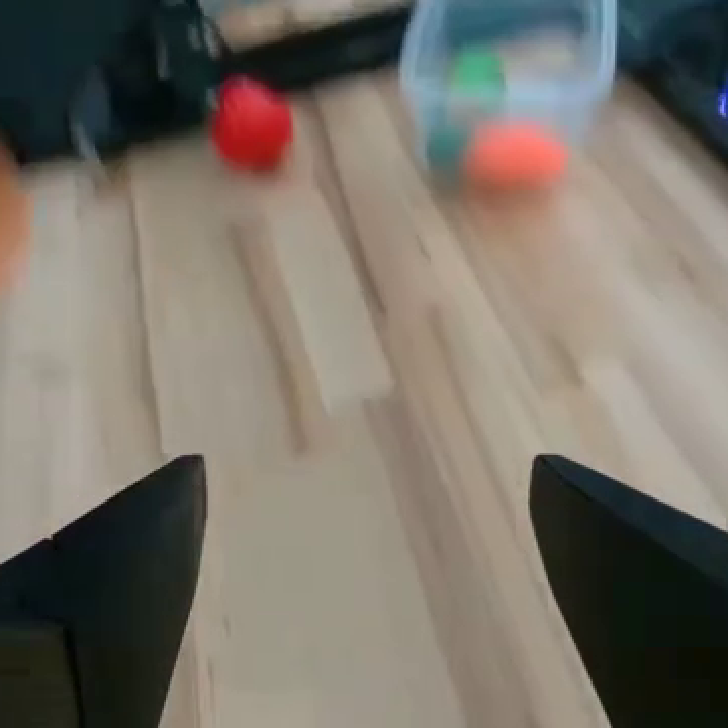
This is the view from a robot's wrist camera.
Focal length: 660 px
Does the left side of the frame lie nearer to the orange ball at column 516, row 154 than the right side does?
no
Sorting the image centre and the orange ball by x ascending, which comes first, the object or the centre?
the centre
